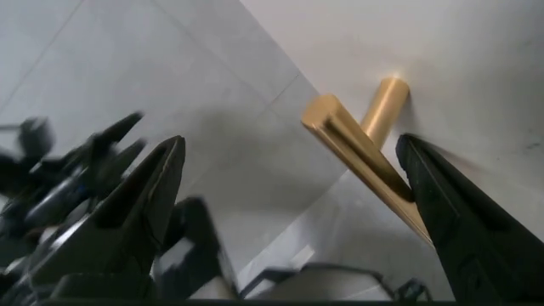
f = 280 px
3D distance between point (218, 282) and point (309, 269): 0.38m.
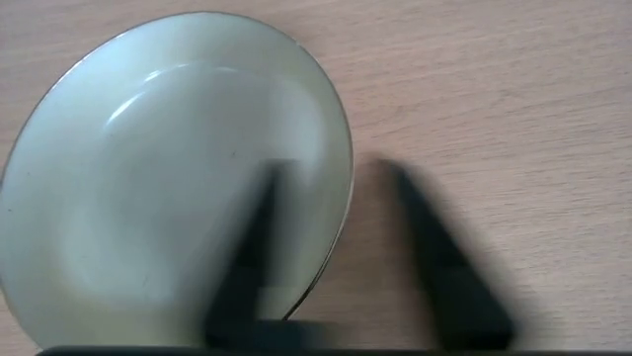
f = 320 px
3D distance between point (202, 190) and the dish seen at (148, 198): 0.03m.
